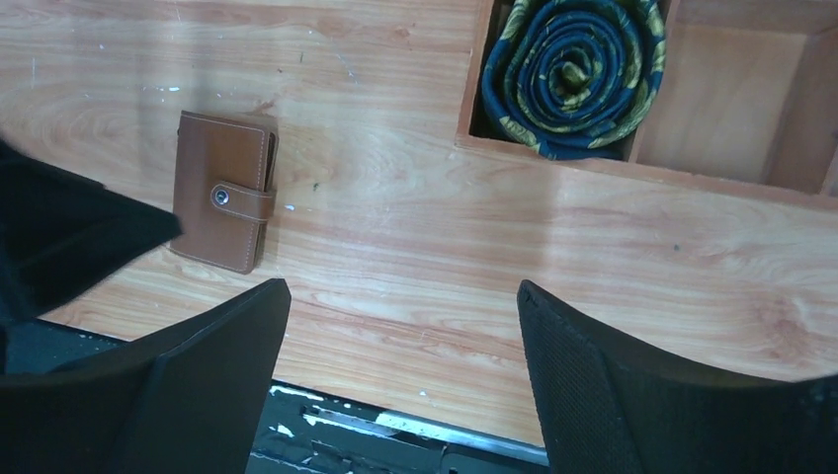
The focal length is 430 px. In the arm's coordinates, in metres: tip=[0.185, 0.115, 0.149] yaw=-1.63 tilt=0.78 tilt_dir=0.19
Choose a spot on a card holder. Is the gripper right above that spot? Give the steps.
Card holder: pixel (225, 197)
Spot straight below the gripper: (455, 240)
Offset right in the image ≈ -0.154 m
Offset up in the image ≈ 0.028 m
Image right, in the arm's axes = (cos(yaw), sin(yaw)) = (cos(-1.63), sin(-1.63)) = (-0.059, -0.998)
Image up, in the arm's axes = (-sin(yaw), cos(yaw)) = (0.998, -0.059)
Move = offset right × image right + offset up × image up = -0.154 × (-0.059, -0.998) + 0.028 × (0.998, -0.059) = (0.037, 0.152) m
Goal = tip + move = (0.185, 0.115) + (0.037, 0.152) = (0.222, 0.267) m
Distance to move = √(0.037² + 0.152²) = 0.156 m
Lined up (within 0.02 m)? 0.156 ≥ 0.02, so no
